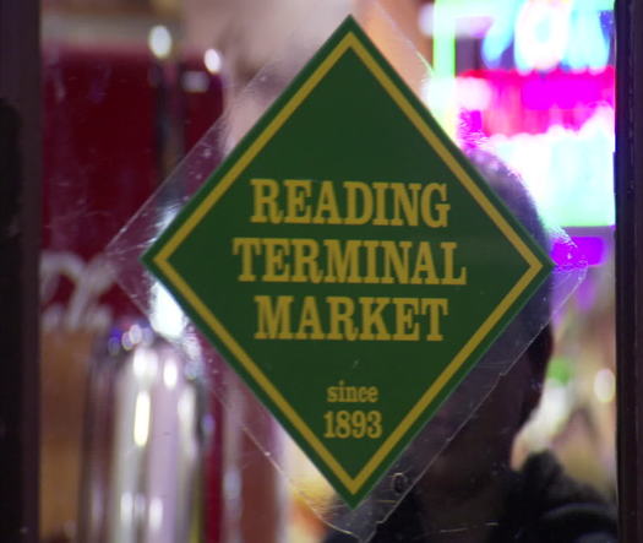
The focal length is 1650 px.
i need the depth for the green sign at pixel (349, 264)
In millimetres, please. 670
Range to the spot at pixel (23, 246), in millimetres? 643
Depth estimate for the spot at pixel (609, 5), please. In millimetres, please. 703
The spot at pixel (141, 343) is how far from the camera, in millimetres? 648
